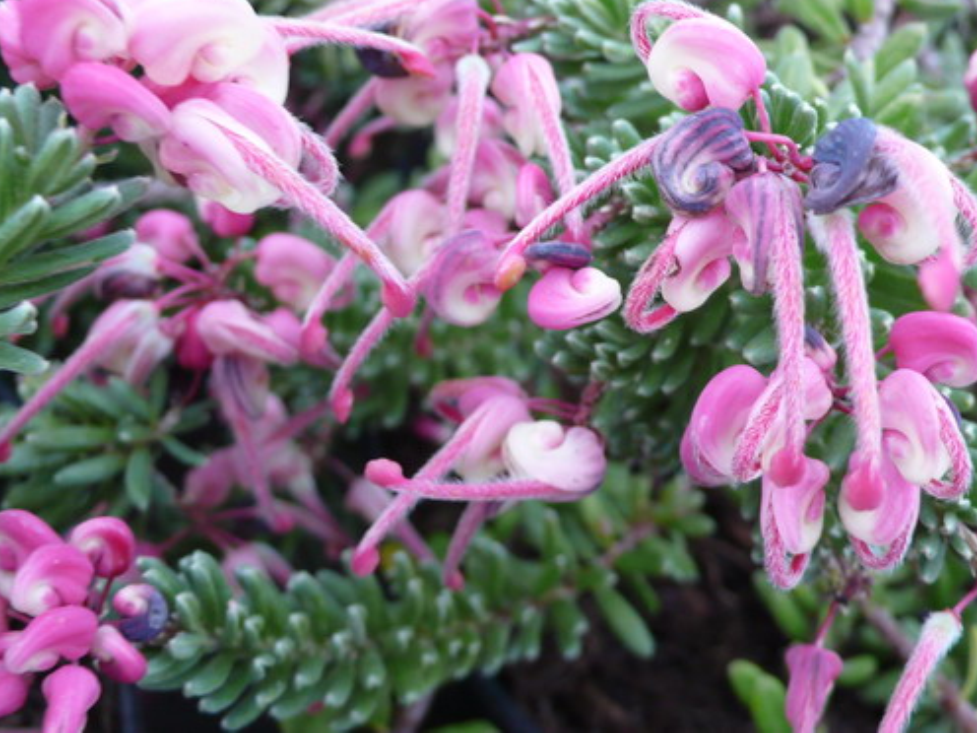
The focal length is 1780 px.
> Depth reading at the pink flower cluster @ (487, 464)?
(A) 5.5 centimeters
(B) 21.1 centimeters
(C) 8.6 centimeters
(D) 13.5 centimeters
D
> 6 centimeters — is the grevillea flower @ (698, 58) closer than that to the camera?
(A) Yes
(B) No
B
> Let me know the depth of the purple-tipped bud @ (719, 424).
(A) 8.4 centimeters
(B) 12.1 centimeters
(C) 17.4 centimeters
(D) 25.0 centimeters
B
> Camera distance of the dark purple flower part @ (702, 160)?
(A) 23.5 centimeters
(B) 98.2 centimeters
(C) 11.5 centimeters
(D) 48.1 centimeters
C
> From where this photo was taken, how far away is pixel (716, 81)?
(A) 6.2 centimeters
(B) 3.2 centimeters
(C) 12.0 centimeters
C
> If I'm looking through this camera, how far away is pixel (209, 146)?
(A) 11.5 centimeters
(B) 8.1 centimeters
A
